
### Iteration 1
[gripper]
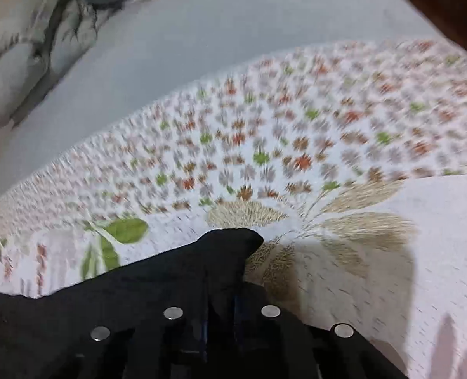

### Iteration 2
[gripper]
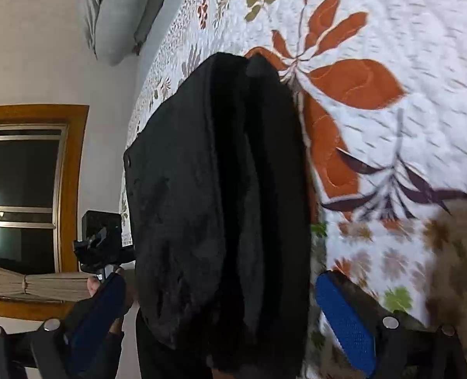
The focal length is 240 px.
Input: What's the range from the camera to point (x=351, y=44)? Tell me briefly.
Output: Measured from the camera, point (x=351, y=44) is 3.6 in away.
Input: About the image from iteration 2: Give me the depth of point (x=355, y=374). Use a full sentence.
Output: The estimated depth of point (x=355, y=374) from the camera is 3.1 in.
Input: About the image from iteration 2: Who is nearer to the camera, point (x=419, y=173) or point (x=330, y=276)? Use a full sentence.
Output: Between point (x=330, y=276) and point (x=419, y=173), the nearer to the camera turns out to be point (x=419, y=173).
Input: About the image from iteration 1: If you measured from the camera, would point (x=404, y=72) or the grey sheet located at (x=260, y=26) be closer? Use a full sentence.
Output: Between point (x=404, y=72) and the grey sheet located at (x=260, y=26), the one more in the foreground is point (x=404, y=72).
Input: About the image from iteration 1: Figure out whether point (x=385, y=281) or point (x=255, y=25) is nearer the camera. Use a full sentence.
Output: Comparing how far point (x=255, y=25) and point (x=385, y=281) are from the camera, the nearer is point (x=385, y=281).
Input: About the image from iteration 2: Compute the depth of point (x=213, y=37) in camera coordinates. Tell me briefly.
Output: The range from the camera to point (x=213, y=37) is 10.9 in.
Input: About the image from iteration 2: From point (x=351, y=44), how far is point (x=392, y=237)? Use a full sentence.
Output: The real-world distance between point (x=351, y=44) and point (x=392, y=237) is approximately 3.6 in.
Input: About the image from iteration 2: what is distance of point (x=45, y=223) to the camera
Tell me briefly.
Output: The distance from the camera to point (x=45, y=223) is 54.6 in.
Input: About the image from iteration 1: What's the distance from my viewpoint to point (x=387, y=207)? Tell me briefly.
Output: The distance from the camera to point (x=387, y=207) is 5.7 in.
